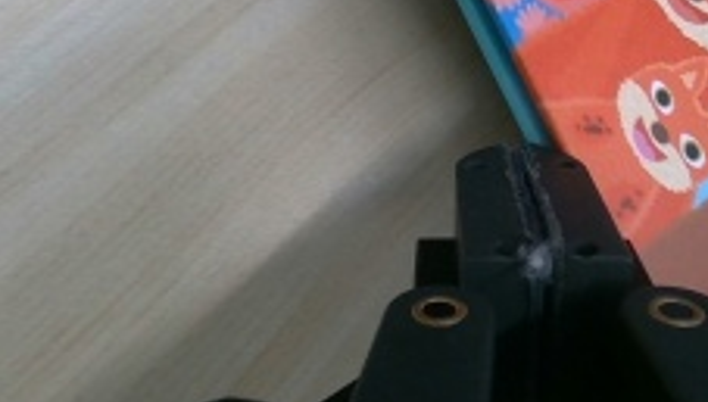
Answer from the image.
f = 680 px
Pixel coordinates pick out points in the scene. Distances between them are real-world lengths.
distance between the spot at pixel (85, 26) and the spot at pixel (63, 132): 0.02 meters
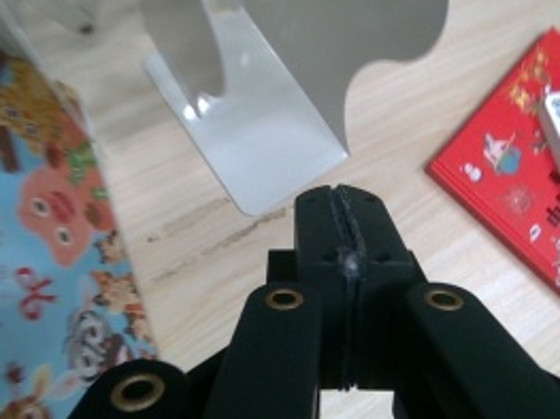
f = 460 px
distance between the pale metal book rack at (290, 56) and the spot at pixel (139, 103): 0.11 meters
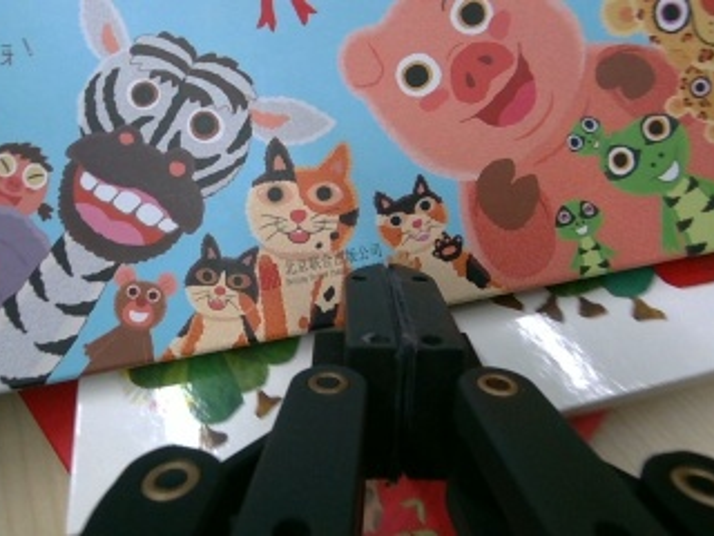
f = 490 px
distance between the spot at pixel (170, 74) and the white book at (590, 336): 0.10 meters
